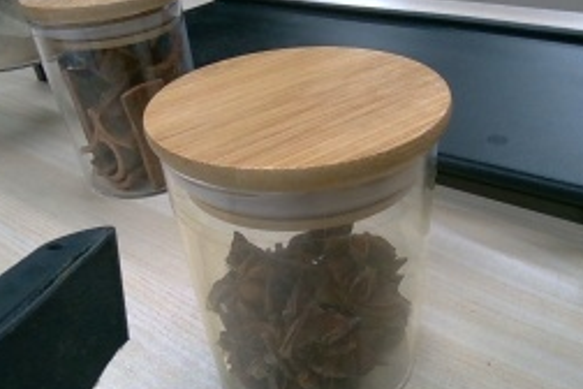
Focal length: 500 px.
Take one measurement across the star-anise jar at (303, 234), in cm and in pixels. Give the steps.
True size ~ 5.7 cm
Endpoints: (192, 268), (429, 197)
Size in the image = sqrt((429 - 192)**2 + (268 - 197)**2) = 247 px
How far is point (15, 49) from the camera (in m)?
0.26
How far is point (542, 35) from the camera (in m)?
0.35
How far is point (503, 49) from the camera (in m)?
0.34
